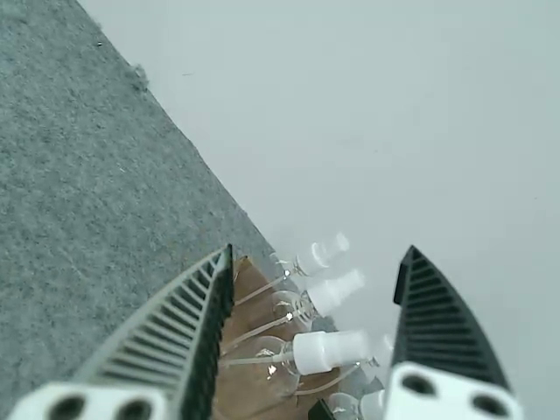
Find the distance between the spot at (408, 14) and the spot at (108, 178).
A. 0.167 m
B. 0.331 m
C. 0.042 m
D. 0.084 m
B
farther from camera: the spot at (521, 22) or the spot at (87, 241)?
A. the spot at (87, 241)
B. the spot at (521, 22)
B
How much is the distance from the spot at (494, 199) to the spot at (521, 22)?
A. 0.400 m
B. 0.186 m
B
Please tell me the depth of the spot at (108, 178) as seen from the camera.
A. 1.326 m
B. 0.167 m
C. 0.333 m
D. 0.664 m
C
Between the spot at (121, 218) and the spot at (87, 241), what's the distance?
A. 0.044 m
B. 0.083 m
A
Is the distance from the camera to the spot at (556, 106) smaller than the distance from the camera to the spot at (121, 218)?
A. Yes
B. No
B
